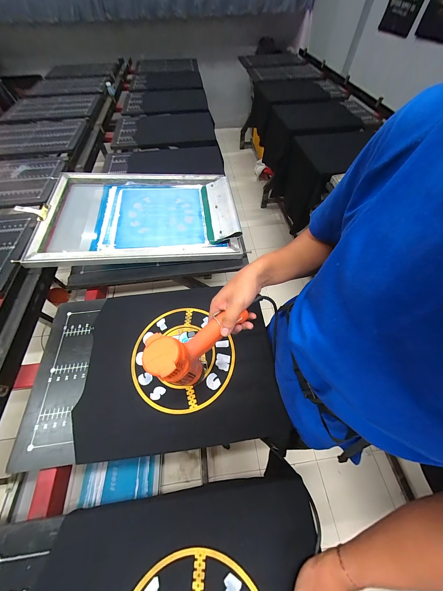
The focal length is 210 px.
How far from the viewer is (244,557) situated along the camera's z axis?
0.36m

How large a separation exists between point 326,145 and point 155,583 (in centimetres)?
194.4

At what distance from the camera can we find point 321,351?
309mm

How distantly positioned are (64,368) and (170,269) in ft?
1.32

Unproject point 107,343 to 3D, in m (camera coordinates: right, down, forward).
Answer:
(-0.314, 0.131, 0.563)

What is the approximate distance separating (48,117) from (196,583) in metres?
2.46

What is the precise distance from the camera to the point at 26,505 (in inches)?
37.43

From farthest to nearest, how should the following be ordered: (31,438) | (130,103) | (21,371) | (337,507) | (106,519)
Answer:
1. (130,103)
2. (337,507)
3. (21,371)
4. (31,438)
5. (106,519)

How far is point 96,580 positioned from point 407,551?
1.582 feet

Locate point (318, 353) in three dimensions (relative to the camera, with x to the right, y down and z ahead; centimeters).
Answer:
(14.7, 8.9, 31.2)

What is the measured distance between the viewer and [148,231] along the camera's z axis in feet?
2.44

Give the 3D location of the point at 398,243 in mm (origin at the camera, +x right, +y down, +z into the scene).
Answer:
(179, -53, 207)

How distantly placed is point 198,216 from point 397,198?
700 millimetres

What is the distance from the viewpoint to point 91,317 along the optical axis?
598mm

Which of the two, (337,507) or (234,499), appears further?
(337,507)

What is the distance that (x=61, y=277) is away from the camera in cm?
164.2

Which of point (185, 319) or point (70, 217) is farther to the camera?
point (70, 217)

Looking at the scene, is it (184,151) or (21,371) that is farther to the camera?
(184,151)

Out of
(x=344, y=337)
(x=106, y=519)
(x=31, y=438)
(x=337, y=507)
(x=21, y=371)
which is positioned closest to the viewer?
(x=344, y=337)

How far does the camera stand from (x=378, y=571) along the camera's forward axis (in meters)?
0.29

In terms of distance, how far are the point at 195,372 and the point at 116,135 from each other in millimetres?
1533

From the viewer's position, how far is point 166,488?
1.05m

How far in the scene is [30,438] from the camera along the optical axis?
44.7cm
